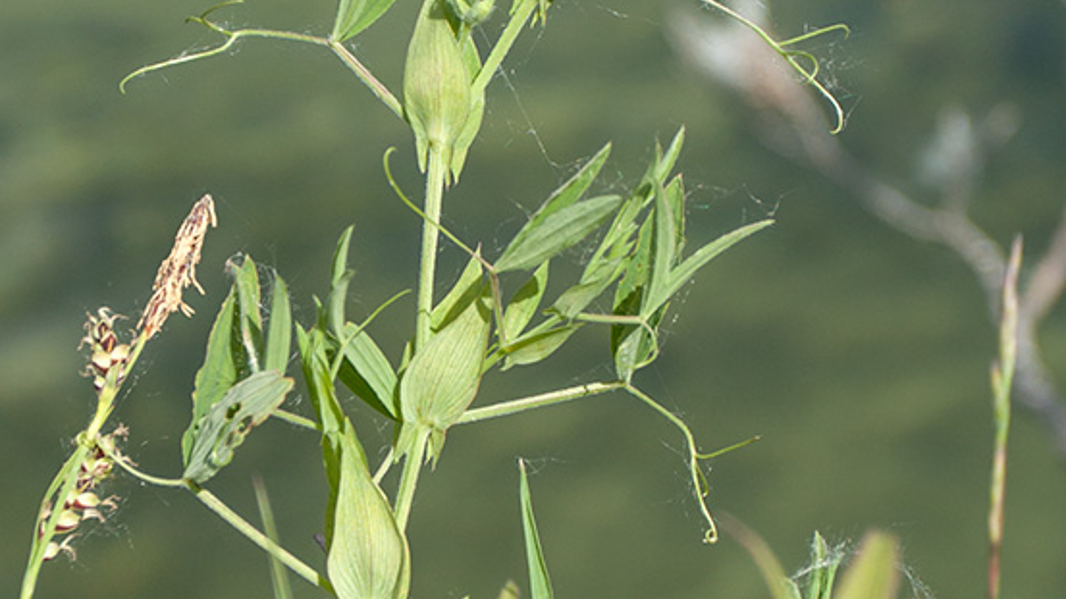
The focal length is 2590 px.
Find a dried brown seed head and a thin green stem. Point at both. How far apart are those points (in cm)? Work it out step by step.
Dried brown seed head: at (178, 268), depth ≈ 35.5 cm
Thin green stem: at (247, 530), depth ≈ 34.1 cm
Gap in the image plane ≈ 3.7 cm
Depth gap = 35.5 - 34.1 = 1.4 cm
Distance = sqrt(gap in the image plane^2 + depth gap^2) = sqrt(3.7^2 + 1.4^2) = 4.0 cm
